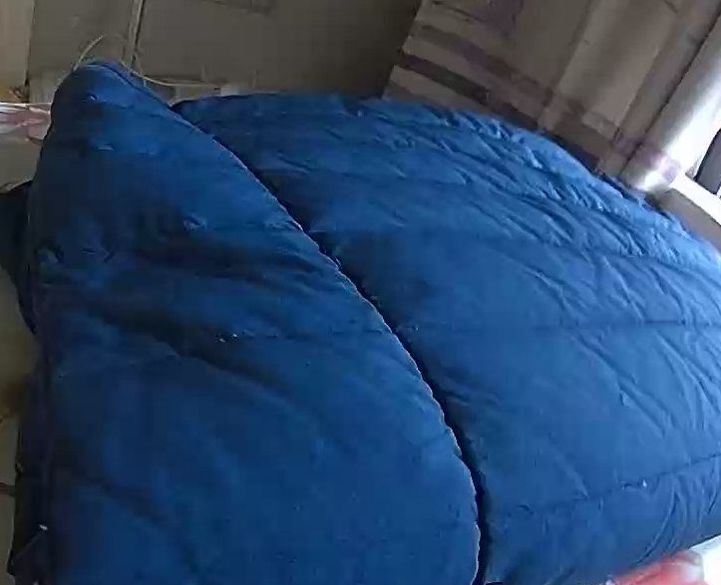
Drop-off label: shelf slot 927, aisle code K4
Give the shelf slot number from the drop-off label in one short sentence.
The shelf slot number is 927.

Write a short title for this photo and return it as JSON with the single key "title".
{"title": "Blue quilted fabric in a room"}

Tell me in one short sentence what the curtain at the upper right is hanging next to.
The curtain is hanging next to a window.

I'd like to know which is nearer the camera: the large dark blue quilted garment at pixel 315,387 or pixel 103,441.
pixel 103,441

Guess how far pixel 407,278 is from the lens.
around 18.5 centimeters

Pixel 130,413: more than 4.8 centimeters from the lens or not?
yep

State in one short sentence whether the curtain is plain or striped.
The curtain is striped.

Between the large dark blue quilted garment at pixel 315,387 and pixel 130,413, what's the distance?
around 4.0 centimeters

